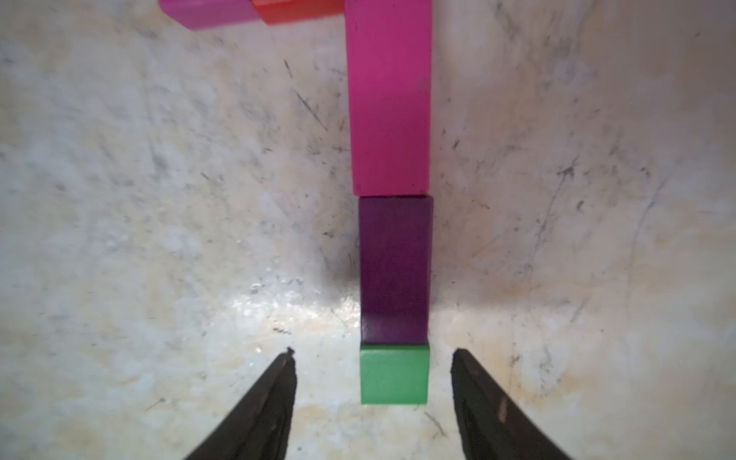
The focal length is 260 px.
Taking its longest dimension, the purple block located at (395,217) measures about 6 cm.
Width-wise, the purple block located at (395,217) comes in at 3 cm.
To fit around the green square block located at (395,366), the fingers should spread 3 cm.
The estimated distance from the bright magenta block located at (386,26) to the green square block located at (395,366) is 12 cm.
